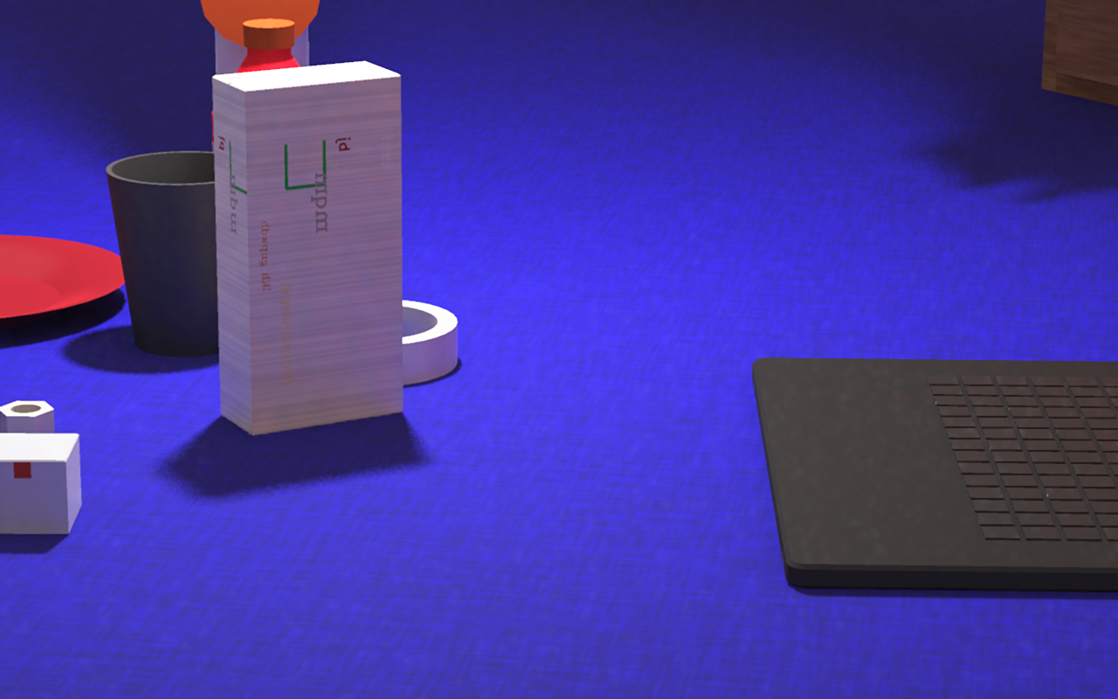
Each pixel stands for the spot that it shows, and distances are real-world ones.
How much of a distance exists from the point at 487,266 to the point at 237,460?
16.35 inches

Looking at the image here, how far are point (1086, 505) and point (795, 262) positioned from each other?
20.45 inches

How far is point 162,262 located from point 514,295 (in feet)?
0.827

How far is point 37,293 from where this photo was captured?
182.7cm

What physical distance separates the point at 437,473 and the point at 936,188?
2.389ft

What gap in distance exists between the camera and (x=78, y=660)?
1.271m

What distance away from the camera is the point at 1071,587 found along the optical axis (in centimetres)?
135.6

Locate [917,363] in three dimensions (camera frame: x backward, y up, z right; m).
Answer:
(-1.668, -0.008, 0.201)

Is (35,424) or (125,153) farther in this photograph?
(125,153)

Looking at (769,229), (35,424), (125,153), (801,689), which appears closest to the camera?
(801,689)

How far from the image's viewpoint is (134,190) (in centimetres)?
167.7

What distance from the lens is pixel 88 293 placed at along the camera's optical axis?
179.6cm

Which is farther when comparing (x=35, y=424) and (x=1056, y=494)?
(x=35, y=424)

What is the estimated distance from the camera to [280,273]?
155.3cm

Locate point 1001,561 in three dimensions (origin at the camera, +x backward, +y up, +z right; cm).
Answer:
(-136.2, -9.7, 20.2)

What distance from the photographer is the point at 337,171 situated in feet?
5.102

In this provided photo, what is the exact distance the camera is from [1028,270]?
6.282 feet
